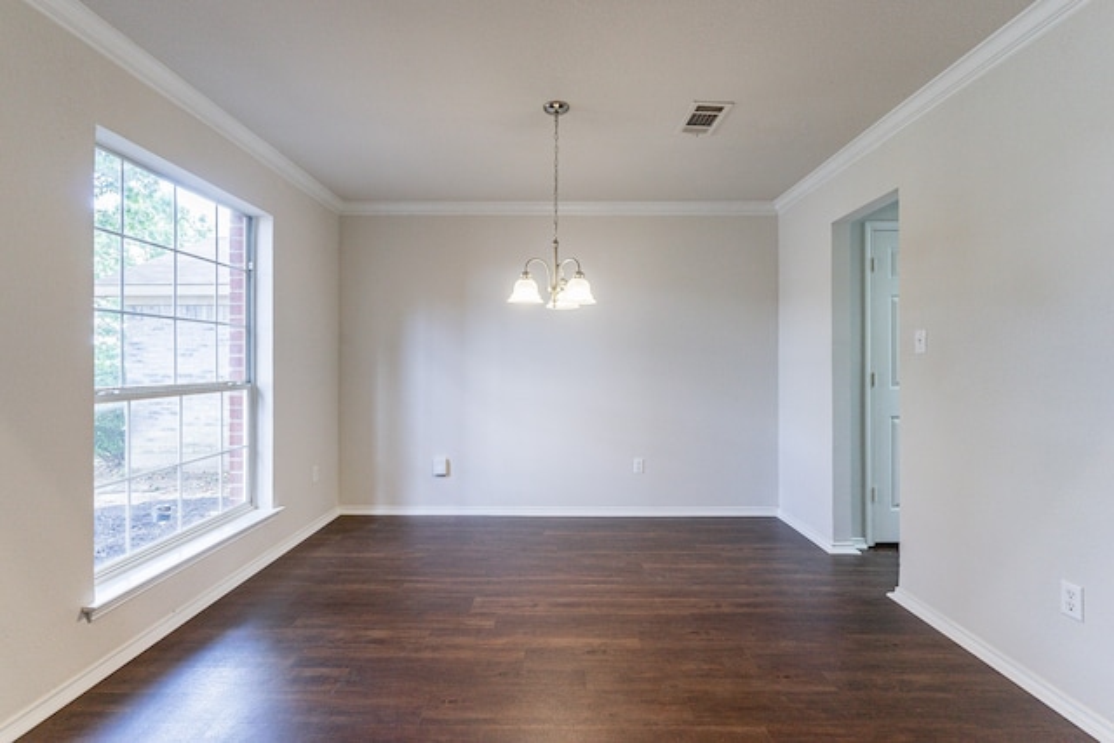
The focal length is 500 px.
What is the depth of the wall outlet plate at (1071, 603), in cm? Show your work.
Edges: (1071, 582), (1071, 618)
Physical size ≈ 12.7 cm
Apparent size = 618 - 582 = 36 px
Distance = focal length × physical size / apparent size = 500 × 12.7 / 36 = 176.4 cm
